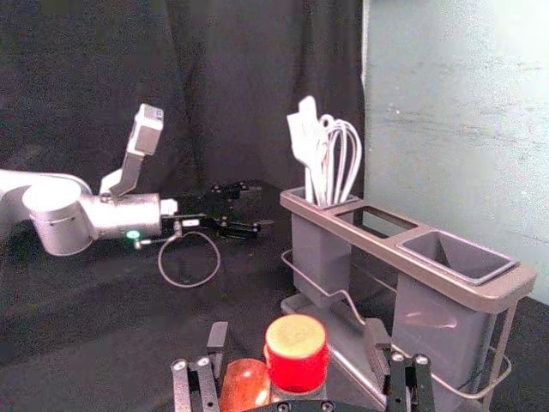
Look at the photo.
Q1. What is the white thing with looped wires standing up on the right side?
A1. A whisk

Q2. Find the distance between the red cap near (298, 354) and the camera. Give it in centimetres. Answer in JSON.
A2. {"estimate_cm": 14.6}

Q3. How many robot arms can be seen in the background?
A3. One

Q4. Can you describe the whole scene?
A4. A robot gripper at the bottom of the view is near a container with a red cap, on a dark surface. To the right is a grey utensil holder with white kitchen tools in it, and to the left is a white robot arm with a black gripper. Black curtains hang behind, with a pale wall on the right.

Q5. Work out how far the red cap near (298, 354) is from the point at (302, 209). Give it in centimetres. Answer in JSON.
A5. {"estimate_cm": 21.0}

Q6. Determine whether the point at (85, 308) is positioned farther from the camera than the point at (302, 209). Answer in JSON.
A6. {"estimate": true}

